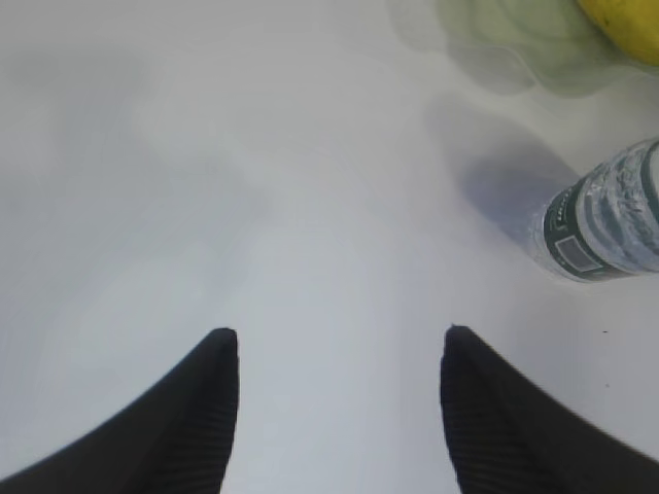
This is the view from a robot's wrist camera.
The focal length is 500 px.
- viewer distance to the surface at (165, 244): 35.7 cm
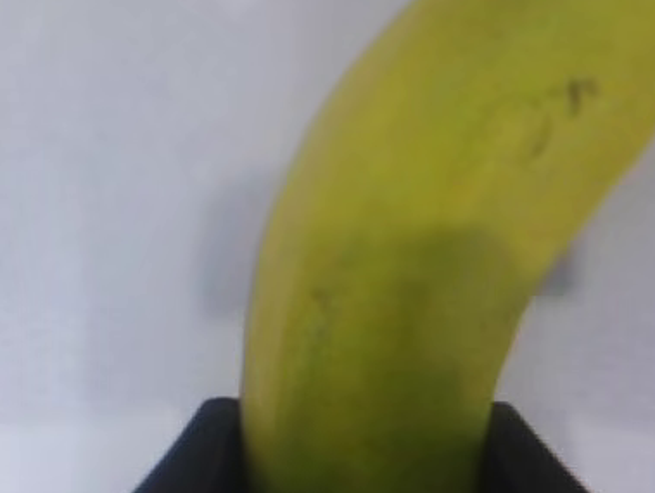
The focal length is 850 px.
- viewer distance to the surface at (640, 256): 13.9 cm
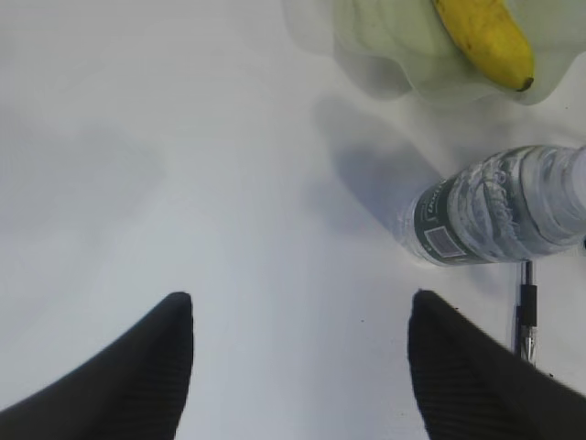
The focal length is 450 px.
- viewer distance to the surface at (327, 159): 33.9 cm
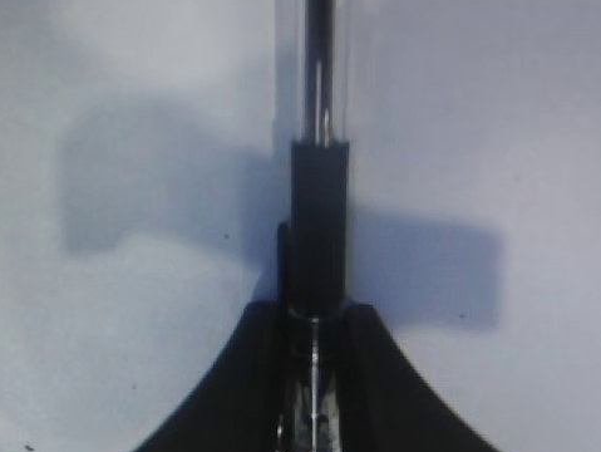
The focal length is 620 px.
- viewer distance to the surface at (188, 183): 10.9 cm
